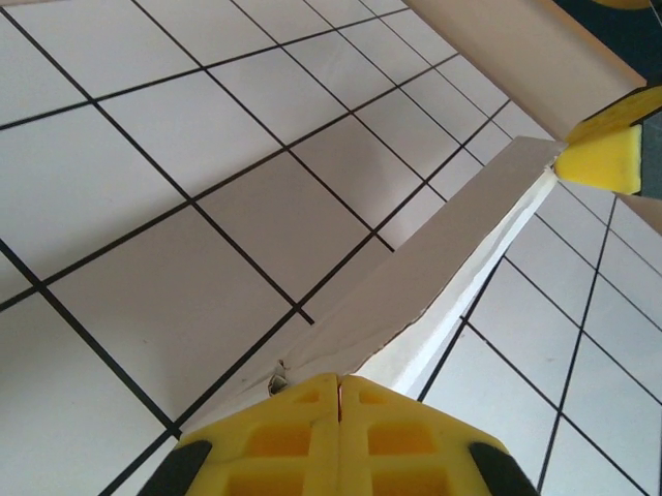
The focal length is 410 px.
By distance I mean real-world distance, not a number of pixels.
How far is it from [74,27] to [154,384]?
0.276m

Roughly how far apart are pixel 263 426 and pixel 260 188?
0.248 metres

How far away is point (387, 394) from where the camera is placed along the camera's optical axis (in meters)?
0.081

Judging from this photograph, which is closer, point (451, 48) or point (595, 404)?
point (595, 404)

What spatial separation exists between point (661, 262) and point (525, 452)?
0.392 metres

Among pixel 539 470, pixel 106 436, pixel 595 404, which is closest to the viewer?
pixel 106 436

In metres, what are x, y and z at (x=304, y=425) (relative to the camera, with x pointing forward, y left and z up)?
(0.070, 0.004, -0.030)

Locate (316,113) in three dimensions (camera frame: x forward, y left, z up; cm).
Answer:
(37.7, 1.2, 12.6)

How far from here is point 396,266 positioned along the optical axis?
0.159 meters

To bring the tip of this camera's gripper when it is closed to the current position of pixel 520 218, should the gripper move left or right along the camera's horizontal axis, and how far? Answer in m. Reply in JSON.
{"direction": "right", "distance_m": 0.088}

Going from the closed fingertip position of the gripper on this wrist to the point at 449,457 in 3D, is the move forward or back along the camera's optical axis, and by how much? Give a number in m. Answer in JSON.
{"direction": "back", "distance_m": 0.034}

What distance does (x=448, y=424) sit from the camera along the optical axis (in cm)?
6.9

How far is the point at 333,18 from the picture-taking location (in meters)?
0.484

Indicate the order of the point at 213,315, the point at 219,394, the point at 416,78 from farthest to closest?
the point at 416,78
the point at 213,315
the point at 219,394

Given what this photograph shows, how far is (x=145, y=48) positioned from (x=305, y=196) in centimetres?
17.8

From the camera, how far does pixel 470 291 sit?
0.503ft

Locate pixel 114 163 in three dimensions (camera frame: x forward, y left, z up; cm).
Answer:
(26.2, 13.8, 5.6)

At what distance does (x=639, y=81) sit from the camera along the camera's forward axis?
0.525 m

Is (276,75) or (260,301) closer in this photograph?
(260,301)

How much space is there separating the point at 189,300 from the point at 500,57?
22.98 inches

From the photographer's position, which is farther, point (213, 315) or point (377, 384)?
point (213, 315)

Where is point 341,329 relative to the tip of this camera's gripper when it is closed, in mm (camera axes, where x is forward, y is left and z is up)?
(36, -3, 9)

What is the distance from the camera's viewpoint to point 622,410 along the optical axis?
345 mm

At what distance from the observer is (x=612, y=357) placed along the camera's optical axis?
37.8 cm

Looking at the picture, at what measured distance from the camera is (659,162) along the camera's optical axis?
192mm

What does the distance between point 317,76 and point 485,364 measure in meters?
0.307

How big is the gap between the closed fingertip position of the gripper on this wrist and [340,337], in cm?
3.3
